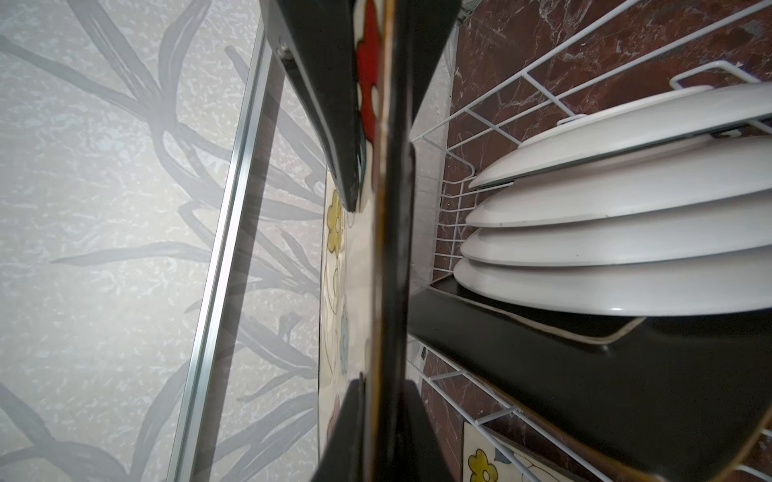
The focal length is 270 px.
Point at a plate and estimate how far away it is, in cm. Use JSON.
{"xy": [698, 169], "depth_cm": 11.6}
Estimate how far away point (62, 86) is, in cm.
39.1
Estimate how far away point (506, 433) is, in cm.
34.9
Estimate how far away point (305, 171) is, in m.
0.519
